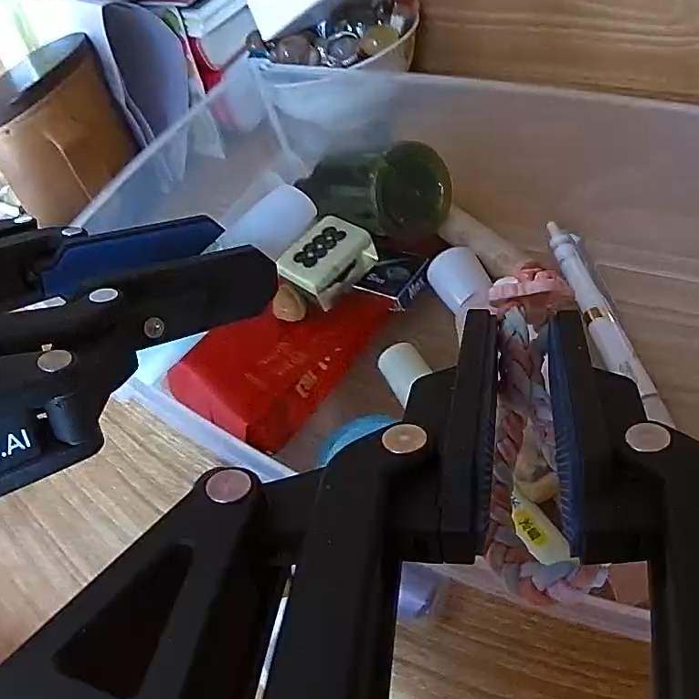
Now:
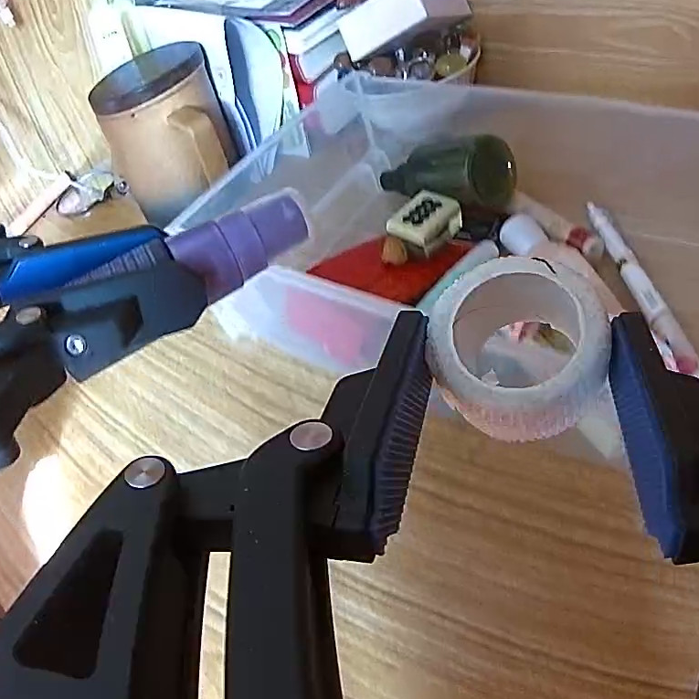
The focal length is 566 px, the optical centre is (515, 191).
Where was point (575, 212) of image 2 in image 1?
[531, 238]
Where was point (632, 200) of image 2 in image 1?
[607, 218]
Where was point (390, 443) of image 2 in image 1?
on the gripper
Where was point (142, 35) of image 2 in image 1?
[30, 30]
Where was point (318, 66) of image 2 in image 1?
[226, 49]
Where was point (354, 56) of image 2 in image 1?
[266, 34]
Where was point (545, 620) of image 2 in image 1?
out of view
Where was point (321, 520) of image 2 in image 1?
on the gripper
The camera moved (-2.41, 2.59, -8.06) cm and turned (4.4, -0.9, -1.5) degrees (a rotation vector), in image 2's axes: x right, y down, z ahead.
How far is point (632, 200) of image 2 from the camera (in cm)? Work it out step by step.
Match in image 1: (607, 218)
Lens distortion: small
Corrected for the turn = (607, 218) rotated by (-4.4, 0.9, 1.5) degrees = (615, 264)
Shift in y = 264 - 200 = 64 px
Pixels from centre = 264 - 191 = 73 px
Depth = (focal length * move down - pixels from centre * move ahead) / shift = (566 * 2.59 - 73 * (-8.06)) / 64 = (1465.94 - (-588.38)) / 64 = 2054.32 / 64 = 32.1 cm
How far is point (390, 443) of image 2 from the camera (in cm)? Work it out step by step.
Match in image 1: it moves with the camera, so can't triangulate
Depth ~ 8.0 cm
